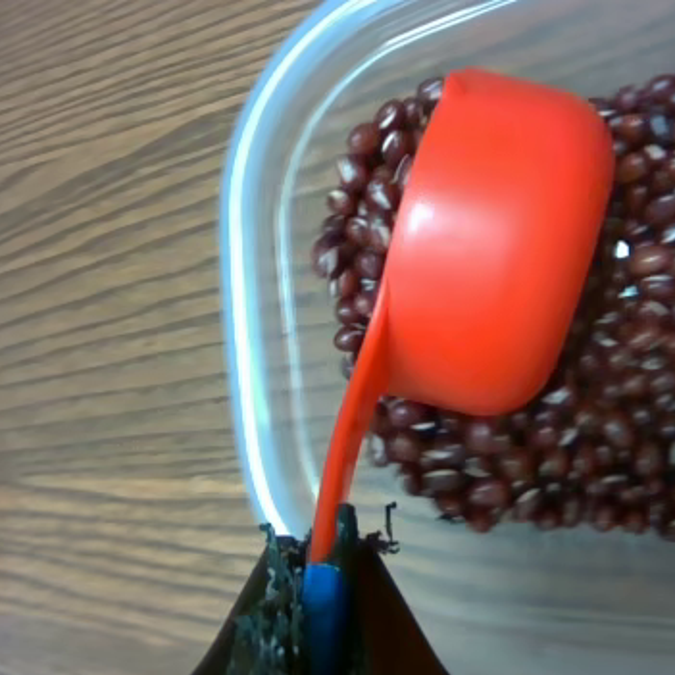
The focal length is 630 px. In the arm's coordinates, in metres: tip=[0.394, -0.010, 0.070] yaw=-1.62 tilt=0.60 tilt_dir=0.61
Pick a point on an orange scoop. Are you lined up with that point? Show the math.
Orange scoop: at (506, 193)
Going straight down, the gripper lands at: (453, 483)
Gap right in the image ≈ 0.023 m
Gap up in the image ≈ 0.060 m
Image right, in the arm's axes = (cos(yaw), sin(yaw)) = (cos(-1.62), sin(-1.62)) = (-0.049, -0.999)
Image up, in the arm's axes = (-sin(yaw), cos(yaw)) = (0.999, -0.049)
Move = gap right × image right + gap up × image up = 0.023 × (-0.049, -0.999) + 0.060 × (0.999, -0.049) = (0.059, -0.026) m
Target = tip + move = (0.394, -0.010) + (0.059, -0.026) = (0.453, -0.036) m
Length of the move = √(0.059² + (-0.026)²) = 0.064 m
Lined up (within 0.02 m)? 0.064 ≥ 0.02, so no
